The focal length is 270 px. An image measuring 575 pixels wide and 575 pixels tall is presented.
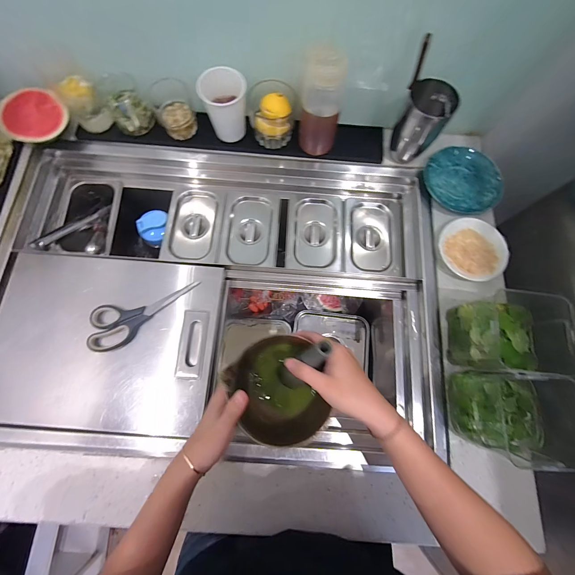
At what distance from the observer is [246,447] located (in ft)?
1.319

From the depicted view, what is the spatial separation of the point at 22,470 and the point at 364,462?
1.608 feet

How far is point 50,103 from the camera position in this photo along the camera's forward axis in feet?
1.590

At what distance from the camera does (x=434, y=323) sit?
1.485 feet

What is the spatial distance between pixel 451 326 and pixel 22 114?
2.718 ft

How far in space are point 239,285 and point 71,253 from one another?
0.307m

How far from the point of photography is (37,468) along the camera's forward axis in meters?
0.390

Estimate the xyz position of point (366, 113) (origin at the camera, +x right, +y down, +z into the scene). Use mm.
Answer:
(152, -335, 525)

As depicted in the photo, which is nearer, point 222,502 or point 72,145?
point 222,502

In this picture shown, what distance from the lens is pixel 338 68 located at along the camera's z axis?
38.8 centimetres

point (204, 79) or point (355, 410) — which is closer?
point (355, 410)

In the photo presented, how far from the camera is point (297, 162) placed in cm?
58.2

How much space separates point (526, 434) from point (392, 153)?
0.498 m

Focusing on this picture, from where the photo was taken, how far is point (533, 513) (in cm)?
38.9

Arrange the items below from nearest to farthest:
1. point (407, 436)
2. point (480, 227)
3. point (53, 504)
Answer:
point (407, 436)
point (53, 504)
point (480, 227)

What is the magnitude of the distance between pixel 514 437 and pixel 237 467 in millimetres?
386

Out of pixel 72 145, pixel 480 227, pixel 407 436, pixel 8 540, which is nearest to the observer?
pixel 407 436

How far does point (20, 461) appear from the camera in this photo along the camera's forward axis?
0.390 m

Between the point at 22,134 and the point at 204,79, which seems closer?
the point at 204,79

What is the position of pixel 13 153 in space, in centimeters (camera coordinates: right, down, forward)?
(-50.9, -24.8, 50.6)

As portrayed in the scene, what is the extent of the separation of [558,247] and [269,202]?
53.2cm

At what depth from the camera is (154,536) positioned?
0.877ft

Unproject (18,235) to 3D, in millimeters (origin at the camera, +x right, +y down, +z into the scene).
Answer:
(-477, -92, 483)
